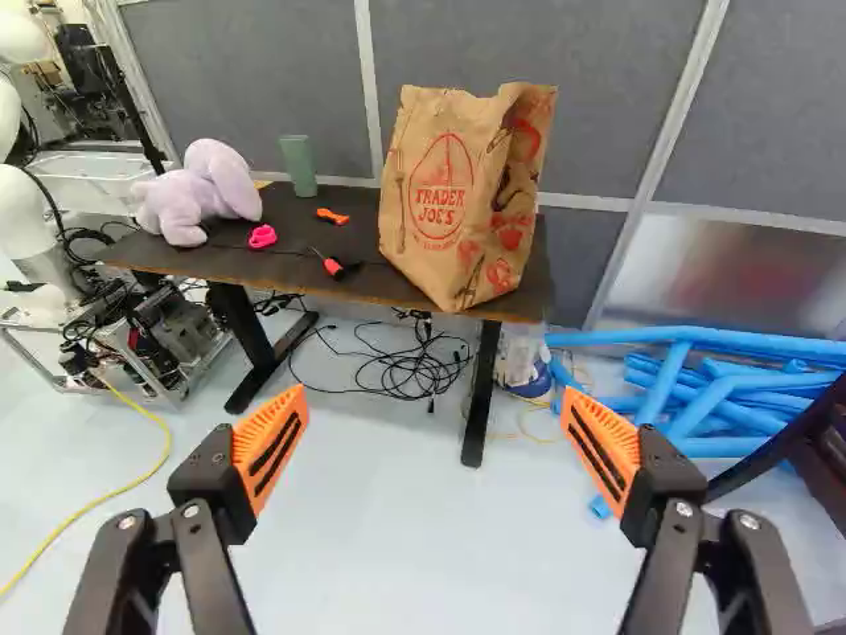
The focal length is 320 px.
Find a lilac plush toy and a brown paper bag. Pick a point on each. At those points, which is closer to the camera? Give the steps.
Lilac plush toy: at (198, 195), depth ≈ 79.6 cm
Brown paper bag: at (456, 199), depth ≈ 55.7 cm
Compare the depths: 55.7 < 79.6
Closer: brown paper bag
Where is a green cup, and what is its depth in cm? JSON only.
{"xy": [299, 164], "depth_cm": 100.4}
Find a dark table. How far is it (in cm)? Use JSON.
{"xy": [299, 238], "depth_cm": 80.9}
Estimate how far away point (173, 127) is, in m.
1.19
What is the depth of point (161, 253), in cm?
76.4
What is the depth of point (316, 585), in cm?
78.8
